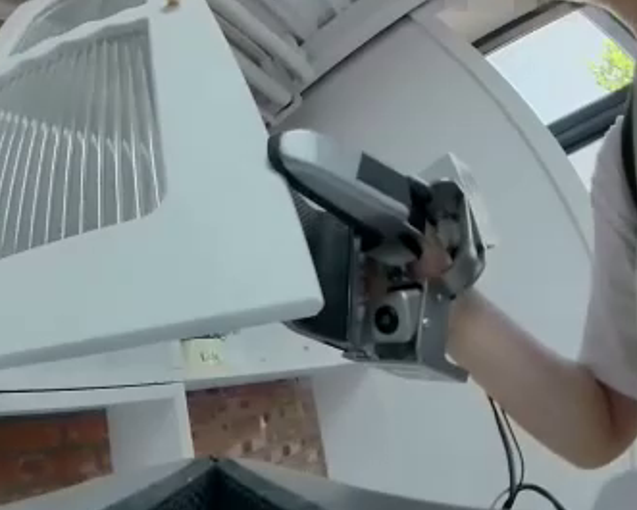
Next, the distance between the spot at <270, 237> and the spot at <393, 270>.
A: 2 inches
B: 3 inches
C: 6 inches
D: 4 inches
D
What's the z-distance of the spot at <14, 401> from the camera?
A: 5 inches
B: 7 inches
A
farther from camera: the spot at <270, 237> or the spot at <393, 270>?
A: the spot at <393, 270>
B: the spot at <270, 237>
A
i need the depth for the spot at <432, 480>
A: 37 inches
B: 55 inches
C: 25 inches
A
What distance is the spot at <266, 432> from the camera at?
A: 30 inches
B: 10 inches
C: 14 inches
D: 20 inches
A
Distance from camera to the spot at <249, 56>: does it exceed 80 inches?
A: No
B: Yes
A
